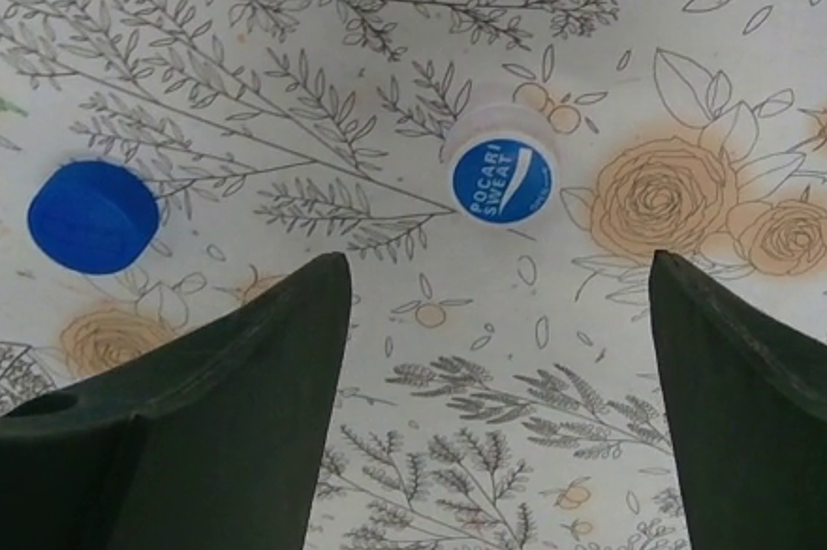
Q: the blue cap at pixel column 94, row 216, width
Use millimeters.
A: Approximately 29 millimeters
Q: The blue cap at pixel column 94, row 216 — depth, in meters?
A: Approximately 0.189 meters
